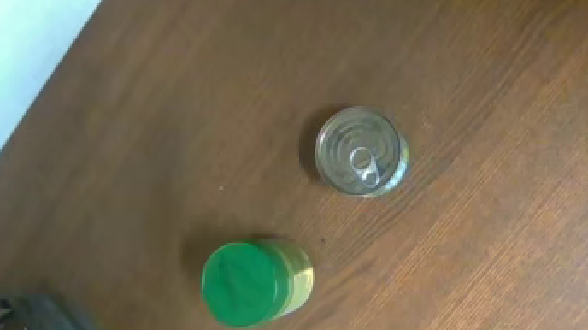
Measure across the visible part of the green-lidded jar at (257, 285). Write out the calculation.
True size ≈ 6.0 cm
Endpoints: (253, 242), (261, 322)
Size in pixels = √((261 - 253)² + (322 - 242)²) = 80 px
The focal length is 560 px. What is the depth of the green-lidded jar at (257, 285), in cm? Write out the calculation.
Distance = focal length × true size / size in pixels = 560 × 6.0 / 80 = 42.0 cm
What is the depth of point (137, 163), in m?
0.575
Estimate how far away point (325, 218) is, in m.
0.500
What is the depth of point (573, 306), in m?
0.424
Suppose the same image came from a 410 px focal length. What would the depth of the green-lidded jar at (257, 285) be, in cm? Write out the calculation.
Distance = focal length × true size / size in pixels = 410 × 6.0 / 80 = 30.8 cm
